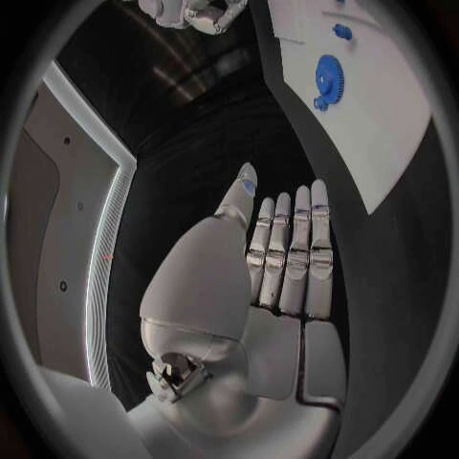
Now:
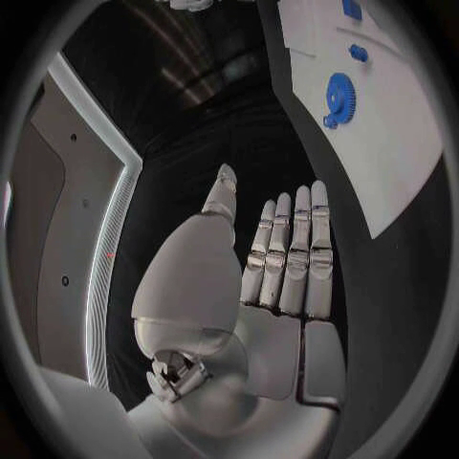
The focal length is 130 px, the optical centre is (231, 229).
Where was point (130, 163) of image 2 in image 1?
[124, 163]
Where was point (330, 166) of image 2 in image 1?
[323, 150]
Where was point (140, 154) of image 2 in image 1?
[133, 154]
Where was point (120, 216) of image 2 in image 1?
[115, 218]
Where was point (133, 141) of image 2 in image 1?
[126, 141]
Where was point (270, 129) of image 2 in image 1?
[263, 122]
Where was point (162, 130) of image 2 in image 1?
[155, 129]
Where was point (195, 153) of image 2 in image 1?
[189, 149]
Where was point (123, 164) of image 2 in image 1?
[117, 165]
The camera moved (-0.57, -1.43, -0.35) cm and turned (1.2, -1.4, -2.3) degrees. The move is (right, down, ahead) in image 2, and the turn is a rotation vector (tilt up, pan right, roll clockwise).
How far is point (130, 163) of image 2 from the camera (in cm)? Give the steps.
In image 1: (124, 163)
Lens distortion: too large to triangulate
Depth by eye: about 147.1 cm
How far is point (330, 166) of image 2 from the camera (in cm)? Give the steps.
In image 1: (323, 150)
Lens distortion: too large to triangulate
Depth by eye: about 20.3 cm
